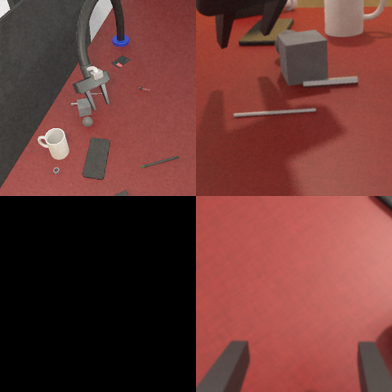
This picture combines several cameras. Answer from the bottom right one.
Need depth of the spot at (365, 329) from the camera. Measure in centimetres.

19.4 centimetres.

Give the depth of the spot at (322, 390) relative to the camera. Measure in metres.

Roughly 0.187 metres.

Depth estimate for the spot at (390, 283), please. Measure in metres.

Maybe 0.200 metres.

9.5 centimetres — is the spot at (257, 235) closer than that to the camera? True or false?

False

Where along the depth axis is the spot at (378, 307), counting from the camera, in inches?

Approximately 7.7 inches.

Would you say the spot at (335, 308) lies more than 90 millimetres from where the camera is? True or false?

True

